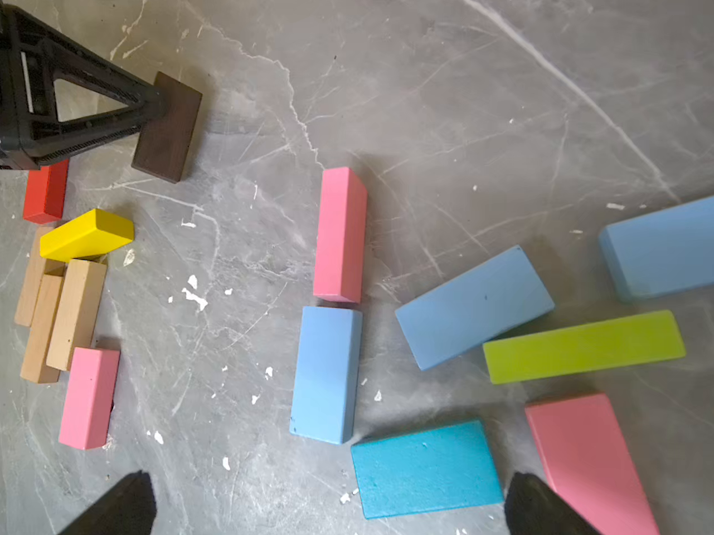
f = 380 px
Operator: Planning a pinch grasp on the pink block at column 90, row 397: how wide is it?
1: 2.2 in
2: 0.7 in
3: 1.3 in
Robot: 3: 1.3 in
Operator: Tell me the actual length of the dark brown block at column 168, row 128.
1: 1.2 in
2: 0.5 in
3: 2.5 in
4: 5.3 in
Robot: 3: 2.5 in
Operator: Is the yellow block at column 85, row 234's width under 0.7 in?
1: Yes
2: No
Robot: 2: No
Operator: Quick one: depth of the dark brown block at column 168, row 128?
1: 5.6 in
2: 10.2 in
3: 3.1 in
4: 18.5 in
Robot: 2: 10.2 in
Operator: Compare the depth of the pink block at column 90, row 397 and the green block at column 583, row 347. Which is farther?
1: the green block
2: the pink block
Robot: 2: the pink block
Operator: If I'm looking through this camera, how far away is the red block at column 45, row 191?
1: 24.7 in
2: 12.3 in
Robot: 2: 12.3 in
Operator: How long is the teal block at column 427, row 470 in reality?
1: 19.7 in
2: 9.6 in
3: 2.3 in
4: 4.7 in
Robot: 3: 2.3 in
